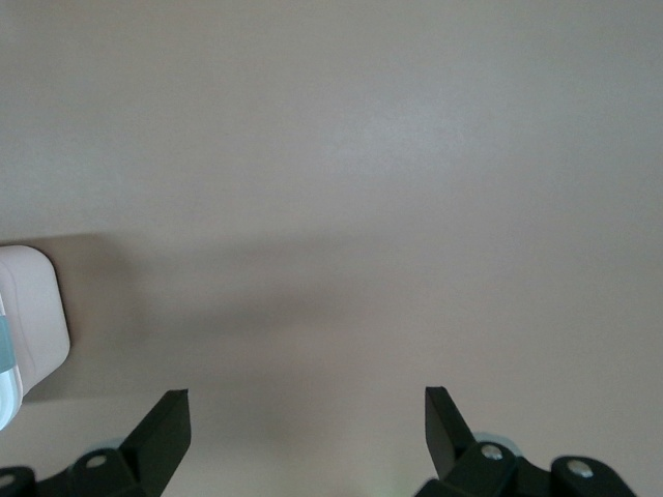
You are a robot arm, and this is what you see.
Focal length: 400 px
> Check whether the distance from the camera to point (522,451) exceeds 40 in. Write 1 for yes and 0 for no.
0
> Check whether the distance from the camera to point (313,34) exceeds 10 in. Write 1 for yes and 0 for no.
1
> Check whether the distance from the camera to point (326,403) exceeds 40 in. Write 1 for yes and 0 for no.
0
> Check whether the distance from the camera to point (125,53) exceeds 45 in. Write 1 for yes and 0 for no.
0
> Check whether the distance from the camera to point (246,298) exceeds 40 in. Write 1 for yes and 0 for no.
0
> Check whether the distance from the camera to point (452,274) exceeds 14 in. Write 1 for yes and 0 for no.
1
